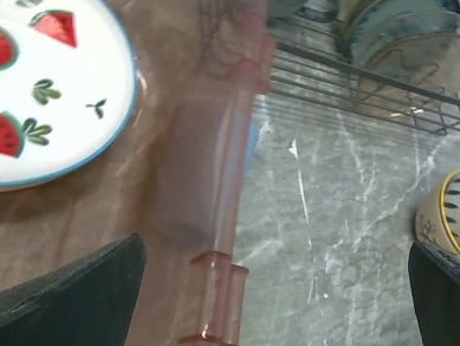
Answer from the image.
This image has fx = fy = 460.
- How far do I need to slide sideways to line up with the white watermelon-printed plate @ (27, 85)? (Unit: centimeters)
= left: 18.9
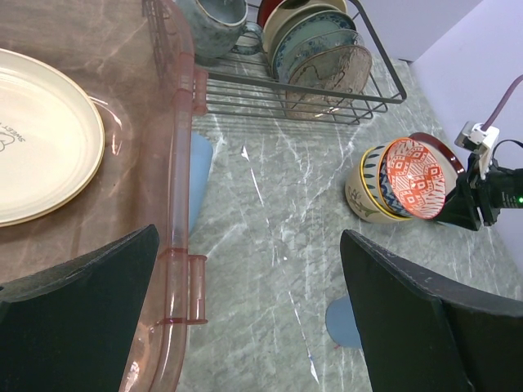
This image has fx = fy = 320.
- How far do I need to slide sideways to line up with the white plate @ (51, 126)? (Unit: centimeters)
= left: 21.9
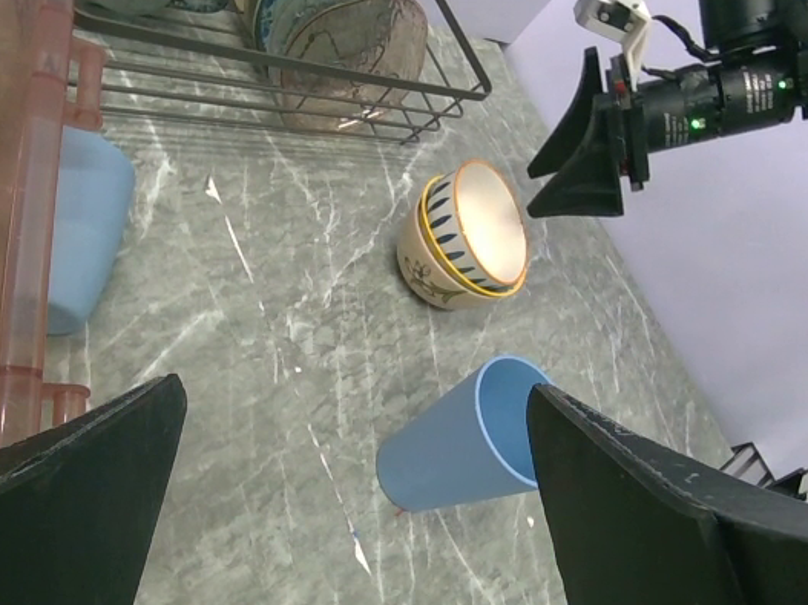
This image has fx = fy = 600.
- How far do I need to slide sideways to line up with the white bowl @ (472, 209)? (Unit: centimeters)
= right: 8.2
